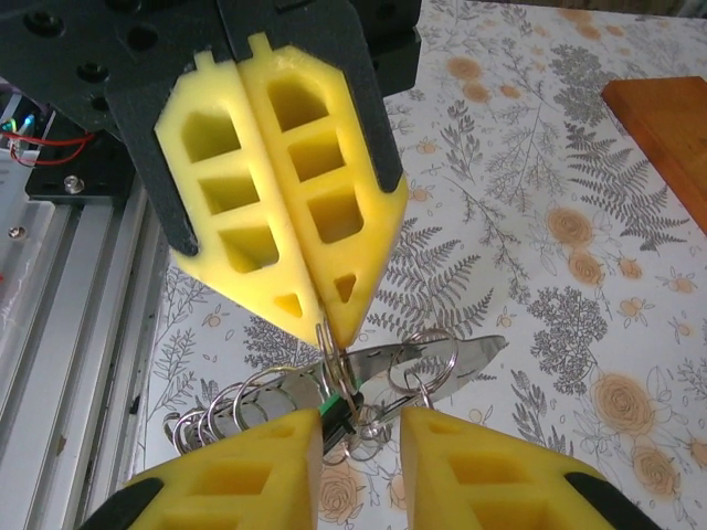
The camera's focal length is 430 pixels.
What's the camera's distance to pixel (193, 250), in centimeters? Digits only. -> 8.9
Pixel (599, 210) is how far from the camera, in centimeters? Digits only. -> 37.7
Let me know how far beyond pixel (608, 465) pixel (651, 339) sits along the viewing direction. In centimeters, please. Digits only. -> 5.0
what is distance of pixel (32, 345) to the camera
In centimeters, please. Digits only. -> 26.5
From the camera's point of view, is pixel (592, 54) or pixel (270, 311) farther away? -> pixel (592, 54)
